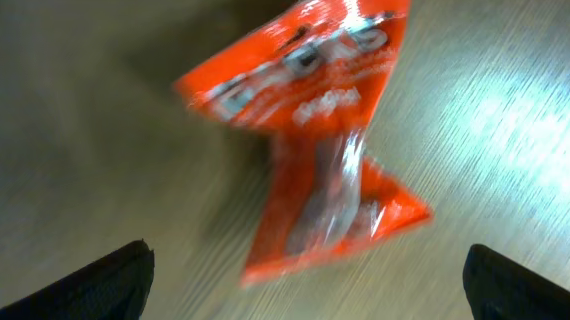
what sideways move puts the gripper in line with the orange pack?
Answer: Left by 0.008 m
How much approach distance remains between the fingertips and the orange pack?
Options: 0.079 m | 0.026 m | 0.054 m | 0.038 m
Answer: 0.079 m
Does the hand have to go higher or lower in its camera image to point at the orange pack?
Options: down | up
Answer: up
